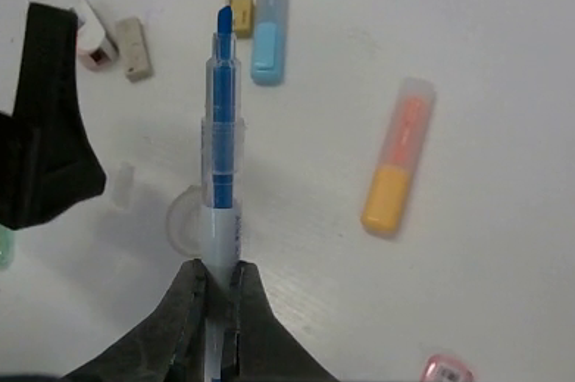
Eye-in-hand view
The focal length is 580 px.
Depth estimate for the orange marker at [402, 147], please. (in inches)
The camera is 15.5in from the orange marker at [402, 147].
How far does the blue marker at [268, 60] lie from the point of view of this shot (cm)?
The blue marker at [268, 60] sits about 43.4cm away.
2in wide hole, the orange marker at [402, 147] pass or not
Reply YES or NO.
YES
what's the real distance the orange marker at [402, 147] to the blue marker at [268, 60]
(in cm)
Around 12.0cm, point to point.
